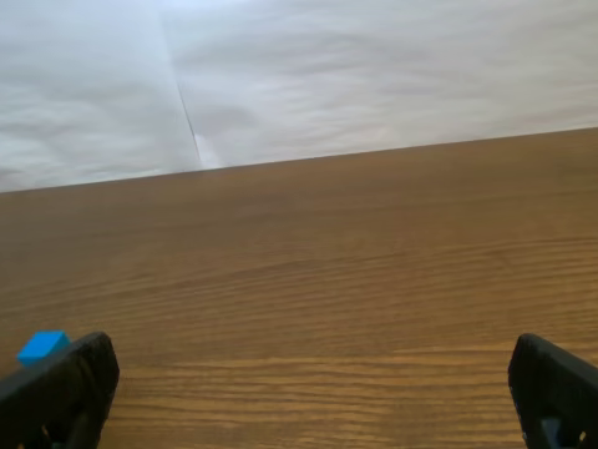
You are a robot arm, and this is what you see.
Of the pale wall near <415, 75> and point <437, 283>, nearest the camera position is point <437, 283>.
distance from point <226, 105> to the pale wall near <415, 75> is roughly 275 mm
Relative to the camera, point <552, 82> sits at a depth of 553 mm.
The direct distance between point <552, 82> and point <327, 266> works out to 426 mm.
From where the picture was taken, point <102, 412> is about 96 mm away.
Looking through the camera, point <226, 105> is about 609 mm away.
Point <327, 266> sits 410 mm from the camera.
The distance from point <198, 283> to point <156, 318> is 54 mm.
